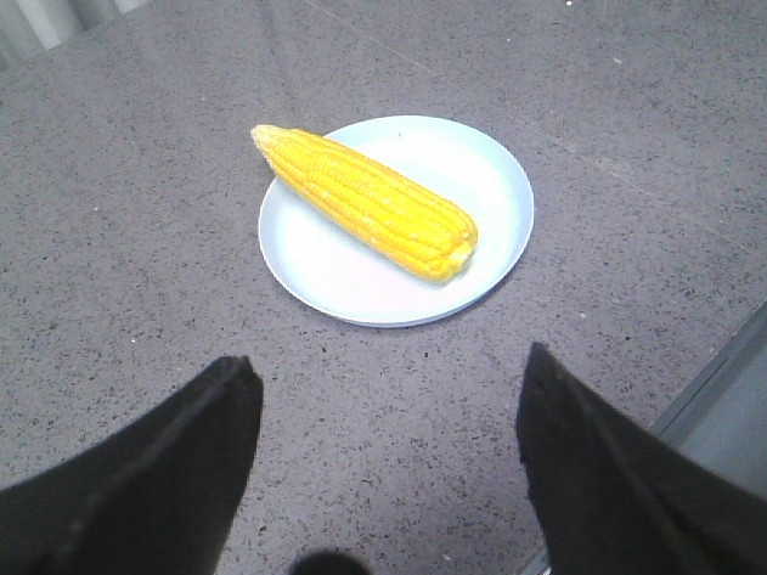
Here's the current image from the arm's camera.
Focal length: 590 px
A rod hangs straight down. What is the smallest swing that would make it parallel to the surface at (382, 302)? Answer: 84 degrees.
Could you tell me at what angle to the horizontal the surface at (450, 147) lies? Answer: 36 degrees.
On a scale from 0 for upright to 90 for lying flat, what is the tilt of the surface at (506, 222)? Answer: 69 degrees.
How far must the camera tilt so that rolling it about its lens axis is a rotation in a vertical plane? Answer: 54 degrees.
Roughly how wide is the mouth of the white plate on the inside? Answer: 17.6 cm.
